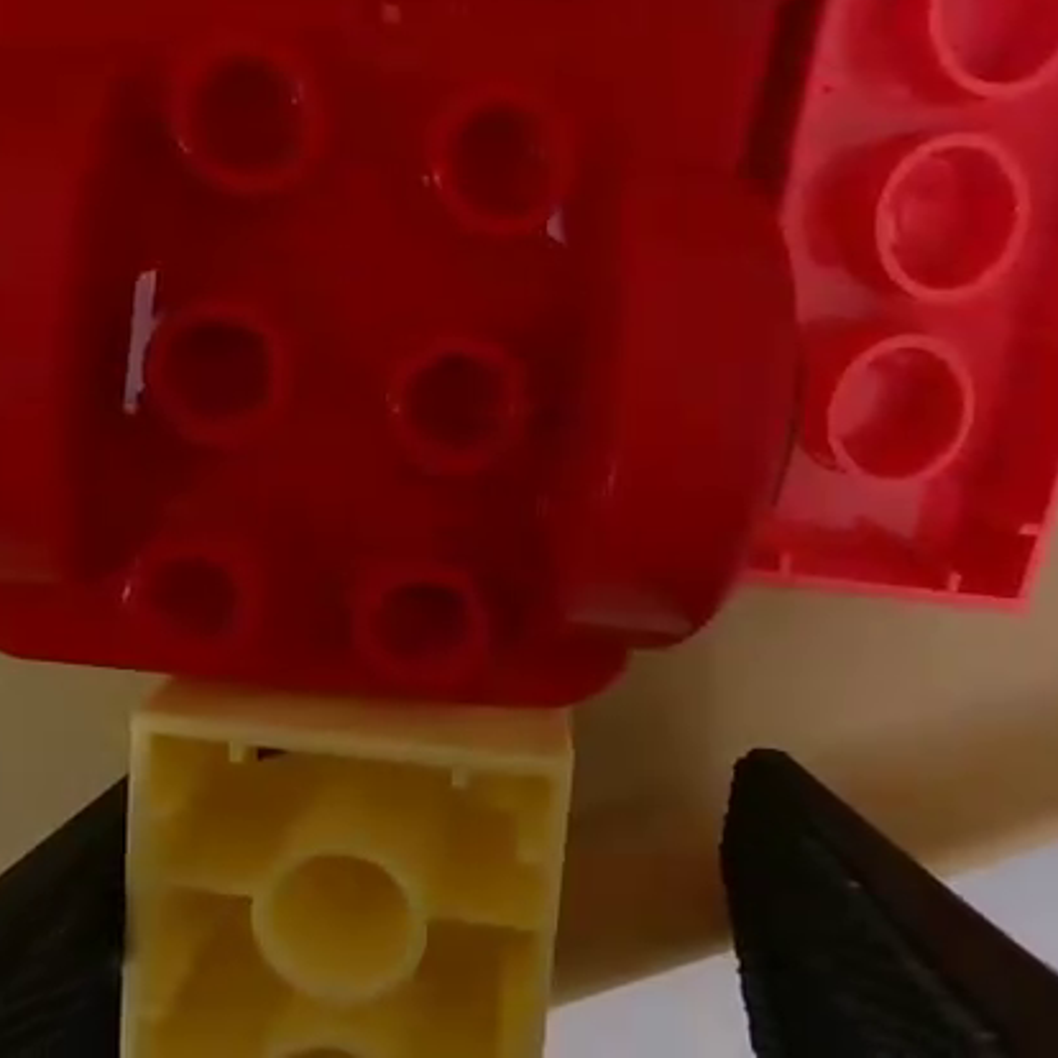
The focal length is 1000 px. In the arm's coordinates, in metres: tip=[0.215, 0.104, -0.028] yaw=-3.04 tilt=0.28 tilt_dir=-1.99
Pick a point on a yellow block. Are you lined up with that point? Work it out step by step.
Yellow block: pixel (336, 918)
Going straight down, the gripper lands at: (458, 816)
Error right in the image: about -0.011 m
Error up in the image: about 0.006 m (as if seen from straight overhead; perspective puts the point's pixel below the landing spot)
Image right, in the arm's axes = (cos(yaw), sin(yaw)) = (cos(-3.04), sin(-3.04)) = (-0.995, -0.101)
Image up, in the arm's axes = (-sin(yaw), cos(yaw)) = (0.101, -0.995)
Move = error right * image right + error up * image up = -0.011 * (-0.995, -0.101) + 0.006 * (0.101, -0.995) = (0.012, -0.005) m
Goal = tip + move = (0.215, 0.104) + (0.012, -0.005) = (0.227, 0.099) m
Distance to move = sqrt(0.012^2 + (-0.005)^2) = 0.013 m
Lined up (within 0.02 m)? 0.013 < 0.02, so yes
